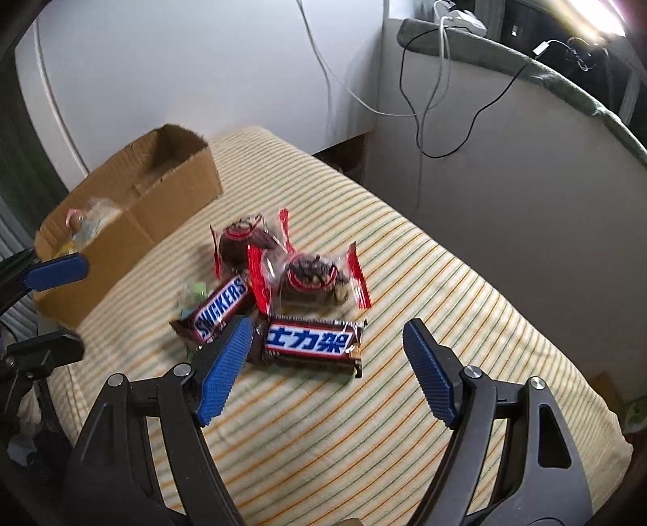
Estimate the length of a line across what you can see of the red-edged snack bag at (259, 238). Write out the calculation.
Real size ≈ 6.0 cm
Edge pixels: (214, 253), (285, 230)
Apparent size = √((285 − 214)² + (253 − 230)²) = 75 px
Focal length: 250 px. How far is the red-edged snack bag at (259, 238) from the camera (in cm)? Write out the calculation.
Distance = focal length × real size / apparent size = 250 × 6.0 / 75 = 20.0 cm
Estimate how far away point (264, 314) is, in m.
0.151
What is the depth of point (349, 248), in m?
0.193
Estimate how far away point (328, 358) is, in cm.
14.1
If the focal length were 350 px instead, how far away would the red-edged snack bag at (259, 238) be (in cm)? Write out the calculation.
Distance = focal length × real size / apparent size = 350 × 6.0 / 75 = 28.0 cm
